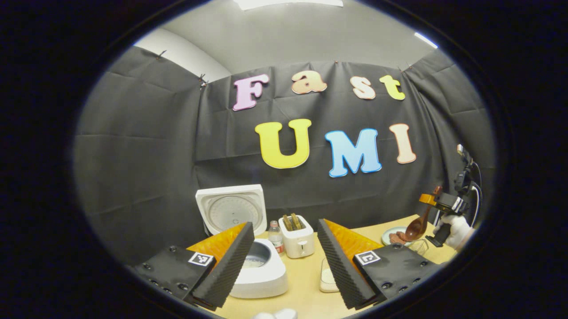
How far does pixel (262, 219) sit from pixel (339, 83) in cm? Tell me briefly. Straight line: 109.1 cm.
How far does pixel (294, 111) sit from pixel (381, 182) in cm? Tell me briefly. Straight line: 80.0 cm.
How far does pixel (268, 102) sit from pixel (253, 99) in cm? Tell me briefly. Straight line: 12.6 cm.
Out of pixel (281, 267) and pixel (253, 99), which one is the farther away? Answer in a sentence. Pixel (253, 99) is deeper.
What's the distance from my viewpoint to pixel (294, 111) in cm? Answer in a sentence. Its depth is about 90.1 cm.
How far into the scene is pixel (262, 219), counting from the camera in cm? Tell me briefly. Approximately 53.3 cm.
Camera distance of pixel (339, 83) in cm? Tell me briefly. Roughly 83.5 cm from the viewpoint.
